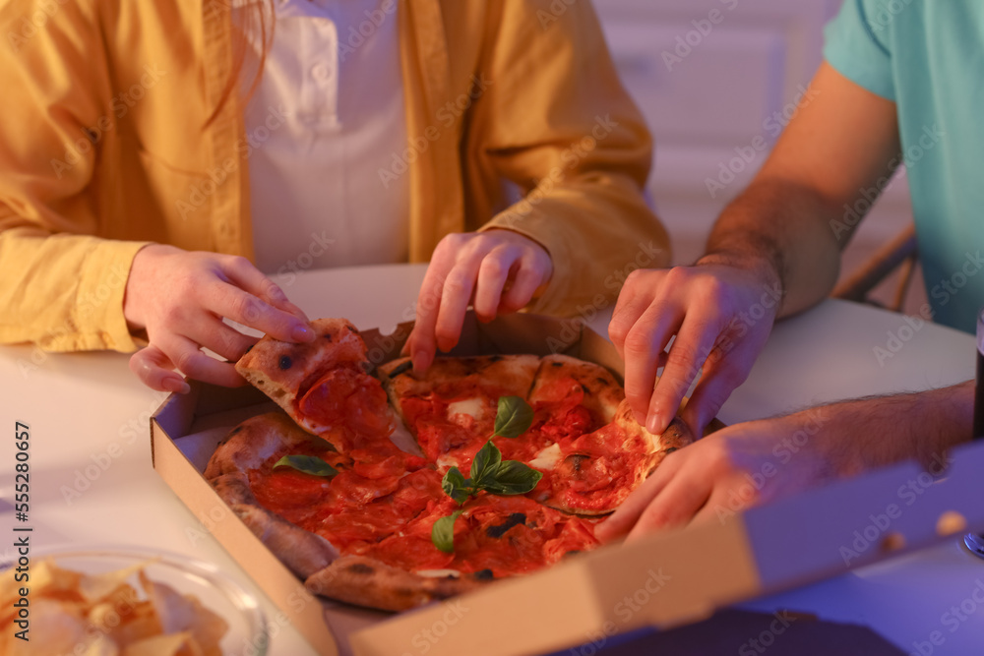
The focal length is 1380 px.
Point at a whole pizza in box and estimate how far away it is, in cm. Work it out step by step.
Location: (429, 464)
Endpoints: (205, 472), (689, 441)
Span in pixels = √((689 - 205)² + (472 - 441)²) = 485 px
True span ≈ 31.0 cm
Distance from the camera = focal length · true span / span in pixels = 1380 · 31.0 / 485 = 88.2 cm
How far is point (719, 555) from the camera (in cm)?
57.7
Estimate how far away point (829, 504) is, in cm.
58.4
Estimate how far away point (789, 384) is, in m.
0.998
